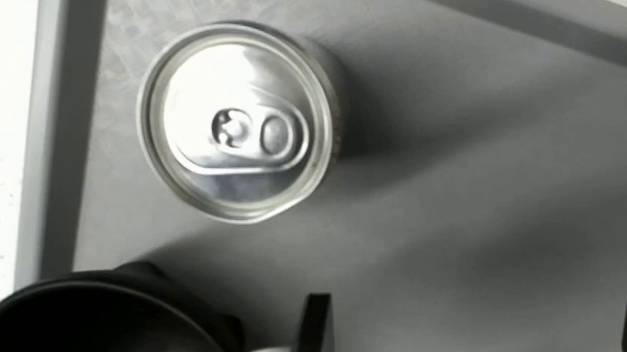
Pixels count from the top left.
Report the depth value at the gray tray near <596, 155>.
The z-distance from the camera to the gray tray near <596, 155> is 26 cm.
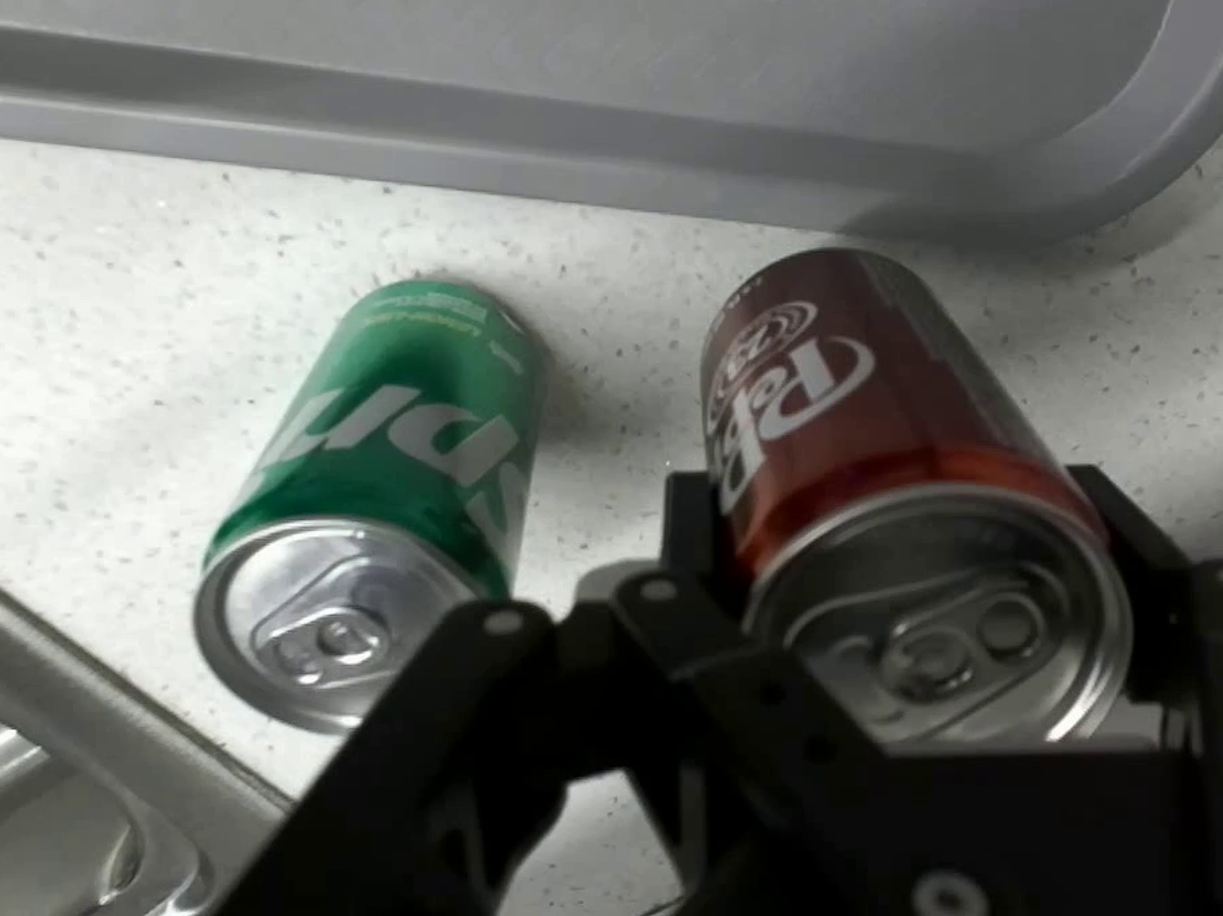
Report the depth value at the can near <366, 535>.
The z-distance from the camera to the can near <366, 535> is 17 cm.
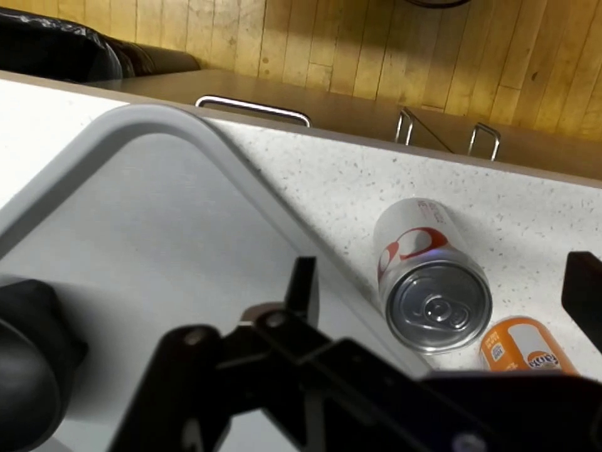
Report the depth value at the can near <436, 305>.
The z-distance from the camera to the can near <436, 305> is 23 cm.
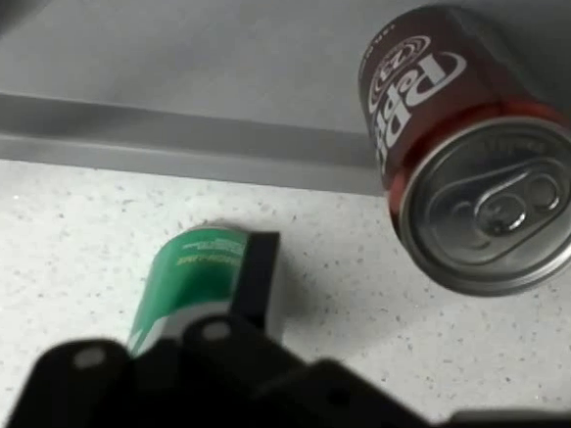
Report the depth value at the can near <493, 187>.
The z-distance from the camera to the can near <493, 187> is 18 cm.
